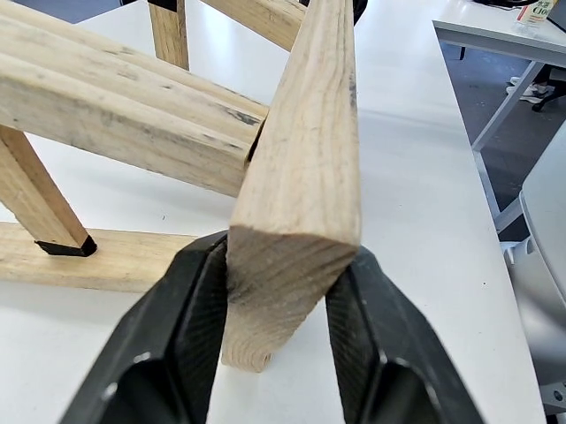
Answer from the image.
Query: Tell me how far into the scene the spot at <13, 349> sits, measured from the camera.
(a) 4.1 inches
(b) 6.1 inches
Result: b
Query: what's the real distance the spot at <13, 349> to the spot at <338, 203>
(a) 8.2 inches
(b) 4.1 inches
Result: a
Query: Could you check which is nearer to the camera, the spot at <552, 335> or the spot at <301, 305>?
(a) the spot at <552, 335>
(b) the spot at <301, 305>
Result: b
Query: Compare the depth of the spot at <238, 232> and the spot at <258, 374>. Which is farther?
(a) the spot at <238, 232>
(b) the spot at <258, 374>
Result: b
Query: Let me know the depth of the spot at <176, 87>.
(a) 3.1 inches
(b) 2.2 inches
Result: a
